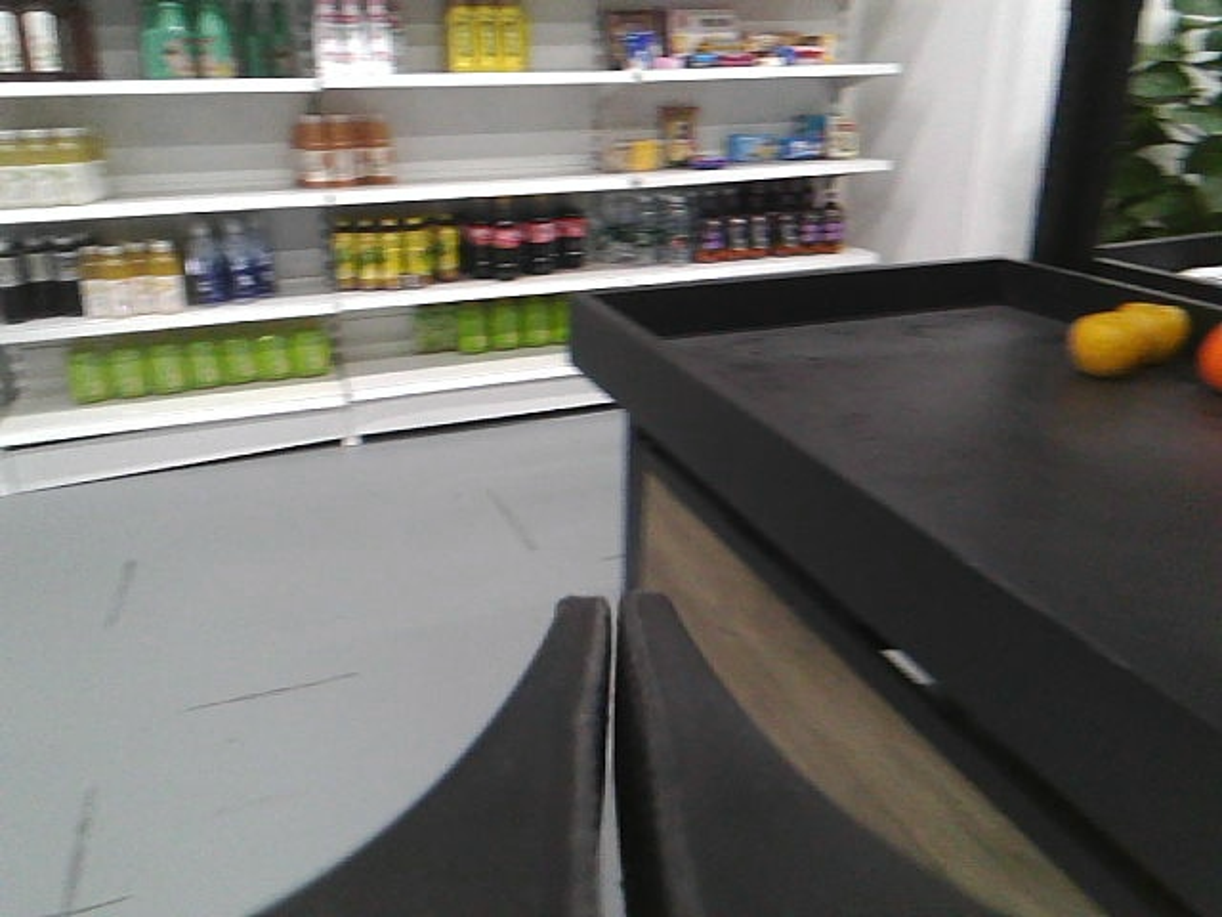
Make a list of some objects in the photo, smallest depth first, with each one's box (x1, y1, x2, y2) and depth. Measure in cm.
1. orange fruit: [1195, 325, 1222, 392], 105.6 cm
2. yellow fruit: [1067, 311, 1148, 378], 109.7 cm
3. yellow fruit: [1117, 302, 1191, 363], 113.1 cm
4. white shelf: [0, 294, 336, 346], 245.6 cm
5. white shelf: [0, 376, 346, 449], 254.8 cm
6. green jar: [67, 348, 111, 405], 262.2 cm
7. green jar: [107, 342, 149, 399], 264.0 cm
8. orange-brown bottle: [292, 115, 330, 187], 264.4 cm
9. orange-brown bottle: [325, 115, 359, 187], 267.7 cm
10. orange-brown bottle: [361, 115, 395, 185], 273.2 cm
11. green jar: [220, 334, 258, 386], 275.7 cm
12. green jar: [288, 327, 332, 376], 280.9 cm
13. white shelf: [346, 346, 580, 403], 288.5 cm
14. green jar: [456, 302, 491, 353], 299.3 cm

